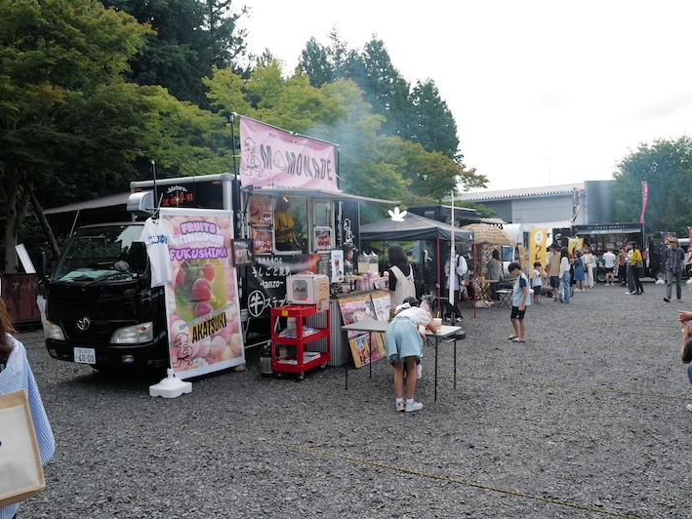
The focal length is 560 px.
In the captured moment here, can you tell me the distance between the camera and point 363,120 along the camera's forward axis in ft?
63.3

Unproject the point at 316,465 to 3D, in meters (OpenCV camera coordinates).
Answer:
(-0.22, 1.57, 4.23)

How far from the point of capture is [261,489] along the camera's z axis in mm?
3845

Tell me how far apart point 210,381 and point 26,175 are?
433 inches

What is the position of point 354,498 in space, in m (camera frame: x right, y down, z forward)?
(0.06, 1.57, 3.67)

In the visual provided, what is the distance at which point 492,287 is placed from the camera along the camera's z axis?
15.6 meters

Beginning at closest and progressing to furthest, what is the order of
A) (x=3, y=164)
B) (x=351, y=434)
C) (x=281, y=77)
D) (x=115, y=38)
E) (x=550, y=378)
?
(x=351, y=434), (x=550, y=378), (x=115, y=38), (x=3, y=164), (x=281, y=77)

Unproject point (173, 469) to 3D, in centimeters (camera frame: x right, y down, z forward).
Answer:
(-130, 159, 421)

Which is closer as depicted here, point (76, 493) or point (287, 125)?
point (76, 493)

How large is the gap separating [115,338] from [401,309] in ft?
10.6

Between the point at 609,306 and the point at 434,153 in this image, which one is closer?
the point at 609,306

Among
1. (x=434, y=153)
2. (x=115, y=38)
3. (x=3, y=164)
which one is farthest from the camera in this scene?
(x=434, y=153)

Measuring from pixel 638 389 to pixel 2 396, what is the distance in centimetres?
632

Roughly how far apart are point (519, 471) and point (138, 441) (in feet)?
10.5

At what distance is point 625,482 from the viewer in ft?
12.5

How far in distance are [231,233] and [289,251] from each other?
151cm

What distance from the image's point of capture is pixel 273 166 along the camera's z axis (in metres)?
7.55

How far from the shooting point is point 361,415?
550cm

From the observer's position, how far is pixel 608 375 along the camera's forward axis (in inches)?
275

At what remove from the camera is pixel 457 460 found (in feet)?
14.0

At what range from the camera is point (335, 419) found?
5.36 metres

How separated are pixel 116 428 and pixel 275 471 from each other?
198 cm

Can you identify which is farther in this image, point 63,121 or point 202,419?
point 63,121
